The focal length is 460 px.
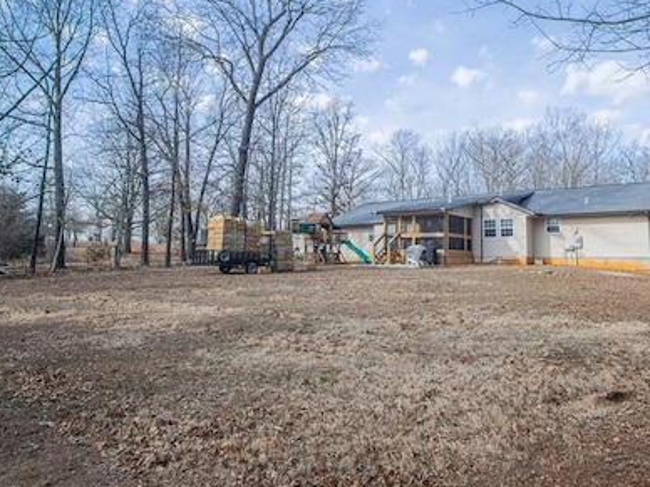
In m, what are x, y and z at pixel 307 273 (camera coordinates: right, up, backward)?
(-0.53, -1.05, -17.20)

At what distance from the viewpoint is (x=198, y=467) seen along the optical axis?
3017 mm

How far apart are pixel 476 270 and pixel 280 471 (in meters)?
15.8

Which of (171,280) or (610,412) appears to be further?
(171,280)

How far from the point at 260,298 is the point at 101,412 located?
5861 mm

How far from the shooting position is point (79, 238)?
62757mm

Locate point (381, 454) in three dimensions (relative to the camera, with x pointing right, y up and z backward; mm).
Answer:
(374, -1306, -2953)

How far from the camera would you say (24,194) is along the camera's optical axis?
87.3 feet

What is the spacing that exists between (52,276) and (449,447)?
678 inches

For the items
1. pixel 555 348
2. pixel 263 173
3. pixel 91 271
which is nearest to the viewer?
pixel 555 348

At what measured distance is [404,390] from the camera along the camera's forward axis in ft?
12.8

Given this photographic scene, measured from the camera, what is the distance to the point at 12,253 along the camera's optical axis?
3284cm

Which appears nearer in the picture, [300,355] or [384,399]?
[384,399]

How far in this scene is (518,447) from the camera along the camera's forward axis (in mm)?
2873

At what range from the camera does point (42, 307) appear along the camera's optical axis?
926 cm

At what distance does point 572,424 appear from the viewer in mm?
3073

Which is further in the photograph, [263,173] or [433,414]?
[263,173]

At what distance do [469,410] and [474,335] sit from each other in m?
2.39

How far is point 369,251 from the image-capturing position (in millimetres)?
26980

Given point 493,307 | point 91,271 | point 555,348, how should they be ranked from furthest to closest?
point 91,271 > point 493,307 > point 555,348

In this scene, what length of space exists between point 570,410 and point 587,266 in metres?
19.9

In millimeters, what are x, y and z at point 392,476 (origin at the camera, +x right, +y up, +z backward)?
(415, -1338, -2743)

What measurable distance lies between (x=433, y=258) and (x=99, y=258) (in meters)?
19.5
